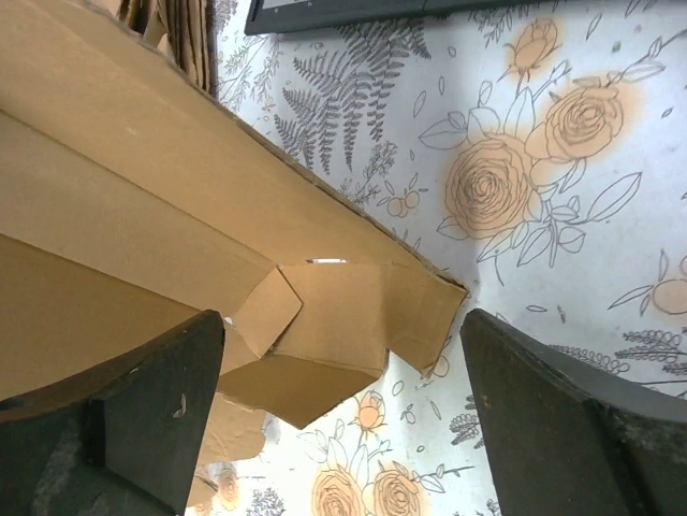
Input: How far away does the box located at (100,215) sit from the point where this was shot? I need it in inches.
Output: Depth: 8.1 inches.
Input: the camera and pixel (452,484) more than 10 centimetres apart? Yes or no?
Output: Yes.
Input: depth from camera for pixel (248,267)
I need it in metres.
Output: It's roughly 0.267 metres from the lens.
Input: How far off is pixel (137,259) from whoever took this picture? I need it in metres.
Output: I'd estimate 0.225 metres.
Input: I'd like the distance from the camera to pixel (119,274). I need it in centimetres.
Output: Around 22.2 centimetres.
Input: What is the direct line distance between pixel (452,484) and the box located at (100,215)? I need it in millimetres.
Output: Close to 189 millimetres.
